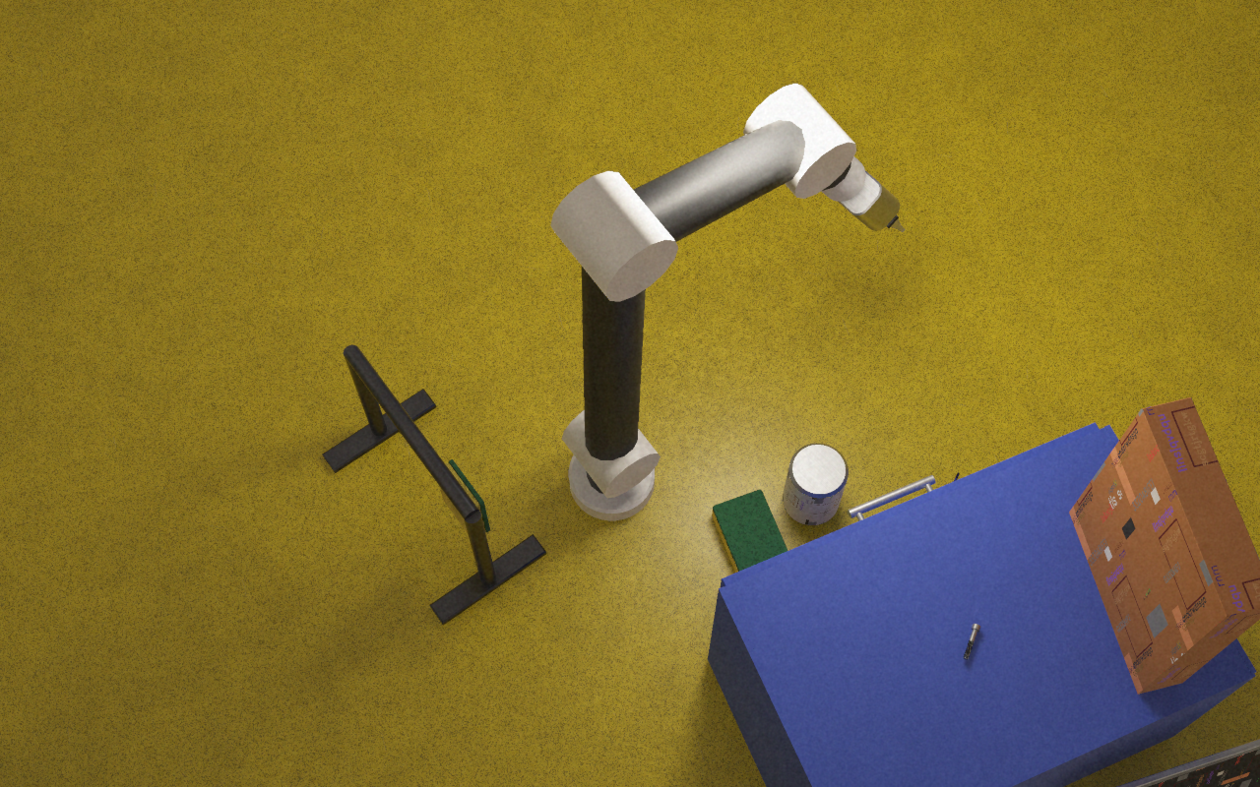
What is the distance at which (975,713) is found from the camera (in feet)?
5.820

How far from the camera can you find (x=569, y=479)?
2.165 m

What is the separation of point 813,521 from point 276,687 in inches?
27.90

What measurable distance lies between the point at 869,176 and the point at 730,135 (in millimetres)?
515

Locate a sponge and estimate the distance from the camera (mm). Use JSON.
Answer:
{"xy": [748, 529], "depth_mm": 2137}

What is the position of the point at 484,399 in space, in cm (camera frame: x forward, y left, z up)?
(224.5, 19.4, -0.9)

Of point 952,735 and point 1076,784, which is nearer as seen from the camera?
point 952,735

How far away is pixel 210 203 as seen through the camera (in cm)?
236.8

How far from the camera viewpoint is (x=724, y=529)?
213.7cm

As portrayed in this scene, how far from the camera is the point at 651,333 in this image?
2.284 metres

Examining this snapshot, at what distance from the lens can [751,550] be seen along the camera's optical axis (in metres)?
2.125

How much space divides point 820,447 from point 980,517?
0.947ft

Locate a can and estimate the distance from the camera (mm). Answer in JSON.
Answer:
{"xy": [814, 484], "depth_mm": 2078}

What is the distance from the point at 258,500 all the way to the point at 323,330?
256 mm

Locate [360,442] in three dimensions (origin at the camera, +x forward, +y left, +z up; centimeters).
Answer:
(220.7, 35.4, -6.4)

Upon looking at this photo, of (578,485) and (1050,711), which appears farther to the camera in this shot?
(578,485)

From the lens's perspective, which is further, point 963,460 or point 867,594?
point 963,460

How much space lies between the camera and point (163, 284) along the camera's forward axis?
2316 mm

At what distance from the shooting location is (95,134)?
7.924ft
